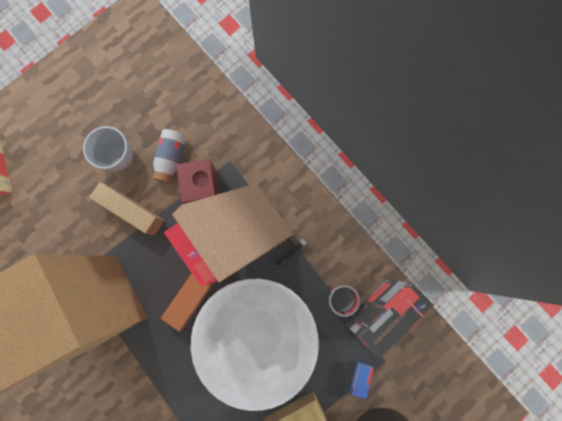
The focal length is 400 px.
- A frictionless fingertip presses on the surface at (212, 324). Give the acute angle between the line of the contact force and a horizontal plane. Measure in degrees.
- 36°
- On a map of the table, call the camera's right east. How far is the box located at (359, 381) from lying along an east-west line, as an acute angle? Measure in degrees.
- 74°
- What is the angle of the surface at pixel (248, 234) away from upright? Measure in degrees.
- 32°
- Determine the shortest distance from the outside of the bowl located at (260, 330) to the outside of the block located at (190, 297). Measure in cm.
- 2.6 cm
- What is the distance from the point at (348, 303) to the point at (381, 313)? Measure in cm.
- 12.9 cm
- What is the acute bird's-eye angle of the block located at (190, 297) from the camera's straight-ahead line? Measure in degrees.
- 33°
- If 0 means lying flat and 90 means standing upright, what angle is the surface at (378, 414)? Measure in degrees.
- 89°
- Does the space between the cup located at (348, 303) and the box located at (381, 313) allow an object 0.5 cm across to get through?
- Yep
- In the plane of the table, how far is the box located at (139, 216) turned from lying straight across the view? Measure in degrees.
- 32°
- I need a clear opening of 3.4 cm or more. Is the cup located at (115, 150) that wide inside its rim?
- Yep
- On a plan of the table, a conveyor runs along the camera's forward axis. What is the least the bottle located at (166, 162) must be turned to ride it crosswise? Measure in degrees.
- 77°
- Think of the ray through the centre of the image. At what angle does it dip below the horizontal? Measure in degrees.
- 83°
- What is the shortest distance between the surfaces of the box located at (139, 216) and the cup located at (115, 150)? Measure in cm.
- 2.2 cm
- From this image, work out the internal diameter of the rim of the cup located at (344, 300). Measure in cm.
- 4.4 cm
